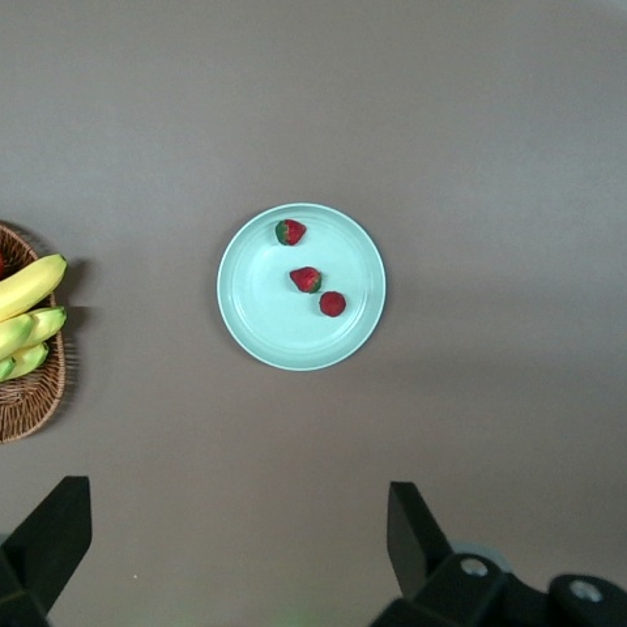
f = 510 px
Is the small red strawberry at pixel <307, 277> positioned less than 0.19 metres from the arm's fingertips? (yes/no) -> No
